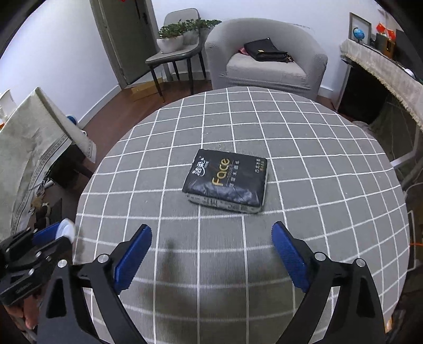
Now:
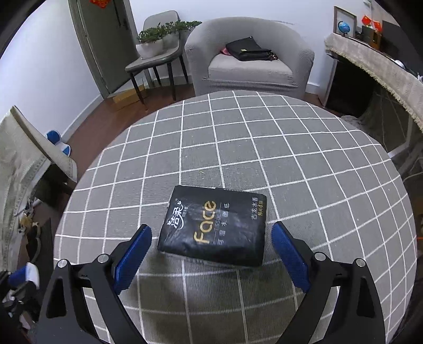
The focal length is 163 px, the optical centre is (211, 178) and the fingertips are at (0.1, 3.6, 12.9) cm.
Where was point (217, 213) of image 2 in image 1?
[230, 167]
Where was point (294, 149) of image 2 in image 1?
[294, 134]
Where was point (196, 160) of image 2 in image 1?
[215, 137]
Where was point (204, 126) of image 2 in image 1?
[222, 112]
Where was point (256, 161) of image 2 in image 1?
[262, 139]
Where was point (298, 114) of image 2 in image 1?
[300, 108]
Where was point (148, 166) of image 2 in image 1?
[175, 139]
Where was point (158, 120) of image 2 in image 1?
[183, 105]
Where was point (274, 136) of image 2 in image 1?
[278, 123]
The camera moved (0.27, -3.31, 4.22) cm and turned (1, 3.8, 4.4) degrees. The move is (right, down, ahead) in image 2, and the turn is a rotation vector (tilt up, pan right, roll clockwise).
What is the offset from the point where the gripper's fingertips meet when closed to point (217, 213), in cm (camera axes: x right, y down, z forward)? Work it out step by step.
In image 1: (230, 167)
Lens distortion: small
With the camera's turn undone = (230, 167) rotated by (-1, -3.8, -4.4) degrees = (218, 169)
Parallax in y = 169 - 213 = -44 px
Pixels from centre = 169 - 178 = -9 px
Depth = (focal length * move down - pixels from centre * move ahead) / parallax = (163 * (-3.31) - (-9) * 4.22) / (-44) = (-539.53 - (-37.98)) / (-44) = -501.55 / (-44) = 11.4 cm
Right of the camera = (x - centre x) * depth / focal length = (217 - 211) * 11.4 / 163 = 0.4 cm
Down from the camera = (y - centre y) * depth / focal length = (213 - 178) * 11.4 / 163 = 2.4 cm
From the fingertips = (right, down, depth) - fingertips = (0.4, 2.4, 11.4) - (0.1, 3.6, 12.9) = (0.3, -1.2, -1.5) cm
Would the fingertips close on that exact spot? maybe
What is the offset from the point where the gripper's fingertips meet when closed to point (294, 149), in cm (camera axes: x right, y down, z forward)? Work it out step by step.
In image 1: (294, 134)
Lens distortion: too large to triangulate
Depth by eye: about 16.4 cm
Right of the camera: about 9.4 cm
Down from the camera: about -3.2 cm
From the fingertips = (right, down, depth) - fingertips = (9.4, -3.2, 16.4) - (0.1, 3.6, 12.9) = (9.3, -6.8, 3.5) cm
Would the fingertips close on that exact spot? no
